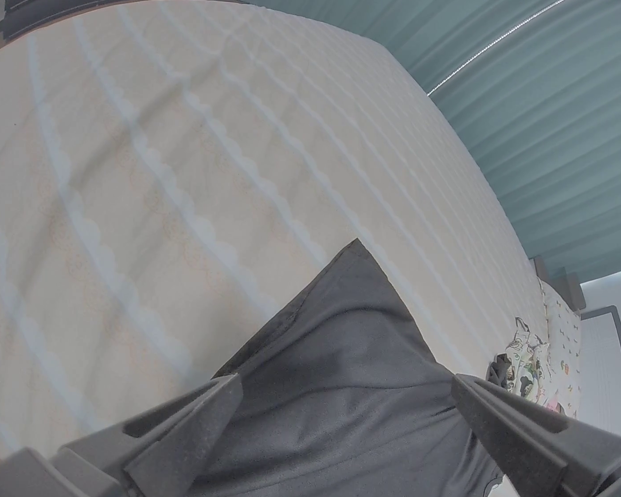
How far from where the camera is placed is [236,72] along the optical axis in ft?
0.912

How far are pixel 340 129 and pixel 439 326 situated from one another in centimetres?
34.1

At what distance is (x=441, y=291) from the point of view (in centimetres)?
32.7

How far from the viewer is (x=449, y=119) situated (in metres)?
1.112

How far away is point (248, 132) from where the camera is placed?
0.810 ft

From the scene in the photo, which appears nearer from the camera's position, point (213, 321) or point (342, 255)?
point (213, 321)

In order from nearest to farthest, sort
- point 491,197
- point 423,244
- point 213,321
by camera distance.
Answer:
point 213,321 < point 423,244 < point 491,197

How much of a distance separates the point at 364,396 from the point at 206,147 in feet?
0.937

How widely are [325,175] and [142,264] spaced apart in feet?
0.717

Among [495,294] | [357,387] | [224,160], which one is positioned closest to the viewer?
[357,387]

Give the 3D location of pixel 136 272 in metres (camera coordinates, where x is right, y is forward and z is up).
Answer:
(-0.128, 0.148, -0.015)

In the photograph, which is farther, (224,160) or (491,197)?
(491,197)

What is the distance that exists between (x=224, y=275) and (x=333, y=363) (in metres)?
0.119

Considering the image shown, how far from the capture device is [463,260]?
0.411 metres

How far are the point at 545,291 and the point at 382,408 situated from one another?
4.606 ft

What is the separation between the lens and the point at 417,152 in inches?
19.04

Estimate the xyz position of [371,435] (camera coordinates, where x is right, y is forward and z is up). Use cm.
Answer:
(5.3, 17.4, -18.0)

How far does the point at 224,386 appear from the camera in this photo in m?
0.081

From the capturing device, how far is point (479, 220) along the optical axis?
1.873 feet

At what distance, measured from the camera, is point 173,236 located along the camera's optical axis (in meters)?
0.171

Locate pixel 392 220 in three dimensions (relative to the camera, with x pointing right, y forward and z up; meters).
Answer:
(0.118, 0.322, 0.042)

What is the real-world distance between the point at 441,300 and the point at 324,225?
228mm

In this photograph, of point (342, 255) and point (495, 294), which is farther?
point (495, 294)
